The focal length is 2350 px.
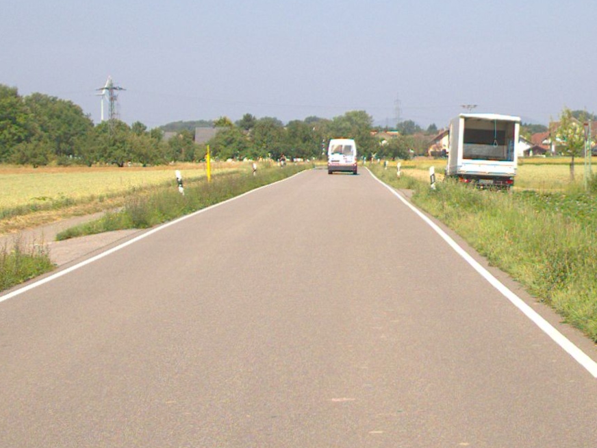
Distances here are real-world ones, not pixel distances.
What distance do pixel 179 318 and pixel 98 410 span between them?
7.21 m

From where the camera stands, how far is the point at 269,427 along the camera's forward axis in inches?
505

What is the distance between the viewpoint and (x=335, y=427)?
41.9 feet

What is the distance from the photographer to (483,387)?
589 inches

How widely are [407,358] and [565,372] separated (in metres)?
1.47

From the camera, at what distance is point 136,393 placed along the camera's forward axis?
14819 millimetres

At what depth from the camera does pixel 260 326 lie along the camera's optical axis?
780 inches

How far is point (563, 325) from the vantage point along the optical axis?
20.5 metres

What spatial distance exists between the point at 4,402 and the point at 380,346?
165 inches

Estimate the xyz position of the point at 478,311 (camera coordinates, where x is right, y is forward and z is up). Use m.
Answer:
(1.69, 22.00, -0.81)

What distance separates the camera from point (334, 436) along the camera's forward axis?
493 inches

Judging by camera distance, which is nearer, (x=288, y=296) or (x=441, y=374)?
(x=441, y=374)

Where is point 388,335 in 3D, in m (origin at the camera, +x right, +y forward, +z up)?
(0.74, 19.15, -0.90)

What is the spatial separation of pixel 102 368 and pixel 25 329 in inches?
180

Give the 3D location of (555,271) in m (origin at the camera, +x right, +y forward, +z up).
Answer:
(2.97, 27.03, -0.55)

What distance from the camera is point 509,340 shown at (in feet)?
61.7

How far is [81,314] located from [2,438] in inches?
390

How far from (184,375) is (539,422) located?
3379 millimetres

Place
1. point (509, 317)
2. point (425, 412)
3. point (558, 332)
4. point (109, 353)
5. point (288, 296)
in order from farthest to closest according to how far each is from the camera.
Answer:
point (288, 296) → point (509, 317) → point (558, 332) → point (109, 353) → point (425, 412)

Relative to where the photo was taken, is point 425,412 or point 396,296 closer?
point 425,412

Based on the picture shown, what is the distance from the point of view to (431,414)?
1343cm

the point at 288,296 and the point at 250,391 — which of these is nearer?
the point at 250,391

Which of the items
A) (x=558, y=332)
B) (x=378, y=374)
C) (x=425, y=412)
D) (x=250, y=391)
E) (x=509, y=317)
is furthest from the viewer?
(x=509, y=317)
